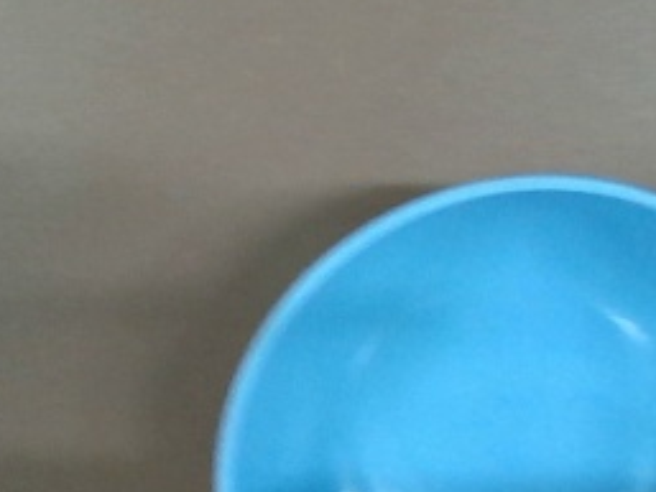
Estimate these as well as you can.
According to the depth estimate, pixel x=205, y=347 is 10in from the camera.
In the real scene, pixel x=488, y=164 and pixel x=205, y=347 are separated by 3in, point to point.
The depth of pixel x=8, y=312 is 10in.
